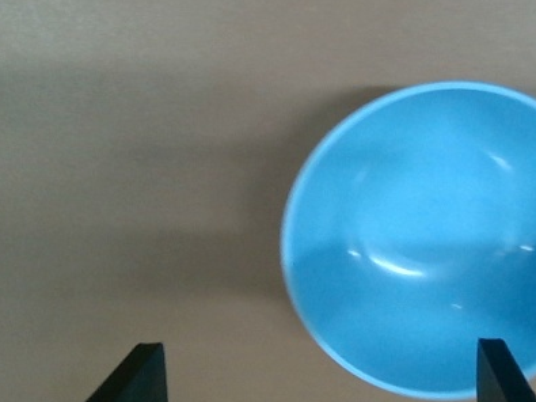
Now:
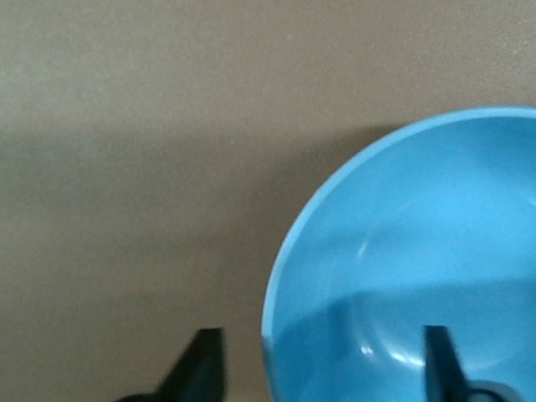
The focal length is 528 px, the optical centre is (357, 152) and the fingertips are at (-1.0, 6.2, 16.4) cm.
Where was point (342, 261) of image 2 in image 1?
[342, 188]
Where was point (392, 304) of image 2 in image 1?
[377, 225]
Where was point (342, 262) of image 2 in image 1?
[342, 189]
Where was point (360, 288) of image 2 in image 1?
[354, 211]
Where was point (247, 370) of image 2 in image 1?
[261, 266]
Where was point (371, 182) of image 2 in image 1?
[368, 129]
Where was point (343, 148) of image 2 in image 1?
[348, 102]
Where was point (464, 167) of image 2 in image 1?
[441, 126]
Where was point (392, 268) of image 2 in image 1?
[382, 197]
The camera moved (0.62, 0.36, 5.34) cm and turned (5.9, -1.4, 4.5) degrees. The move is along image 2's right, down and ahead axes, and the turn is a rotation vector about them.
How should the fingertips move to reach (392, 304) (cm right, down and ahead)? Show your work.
Same point in image 1: (377, 225)
Lens distortion: small
Without the rotation = (377, 225) rotated by (-5.9, 1.4, -4.5) degrees = (398, 279)
Shift in y = 279 − 304 = -25 px
Pixels from centre = 279 − 152 = 127 px
Depth = (focal length × move down − pixels from centre × move ahead) / shift = (528 × 0.36 − 127 × 5.34) / (-25) = (190.08 − 678.18) / (-25) = -488.1 / (-25) = 19.5 cm
Right of the camera = (x − centre x) × depth / focal length = (392 − 357) × 19.5 / 528 = 1.3 cm
Down from the camera = (y − centre y) × depth / focal length = (304 − 152) × 19.5 / 528 = 5.6 cm
From the fingertips = (right, down, depth) − fingertips = (1.3, 5.6, 19.5) − (-1.0, 6.2, 16.4) = (2.3, -0.6, 3.1) cm
Between the fingers? no
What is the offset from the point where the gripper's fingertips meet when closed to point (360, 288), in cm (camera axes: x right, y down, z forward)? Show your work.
Same point in image 1: (354, 211)
Lens distortion: small
Without the rotation = (354, 211) rotated by (-5.9, 1.4, -4.5) degrees = (374, 266)
Shift in y = 266 − 288 = -22 px
Pixels from centre = 266 − 152 = 114 px
Depth = (focal length × move down − pixels from centre × move ahead) / shift = (528 × 0.36 − 114 × 5.34) / (-22) = (190.08 − 608.76) / (-22) = -418.68 / (-22) = 19.0 cm
Right of the camera = (x − centre x) × depth / focal length = (360 − 357) × 19.0 / 528 = 0.1 cm
Down from the camera = (y − centre y) × depth / focal length = (288 − 152) × 19.0 / 528 = 4.9 cm
From the fingertips = (right, down, depth) − fingertips = (0.1, 4.9, 19.0) − (-1.0, 6.2, 16.4) = (1.1, -1.3, 2.6) cm
Between the fingers? no
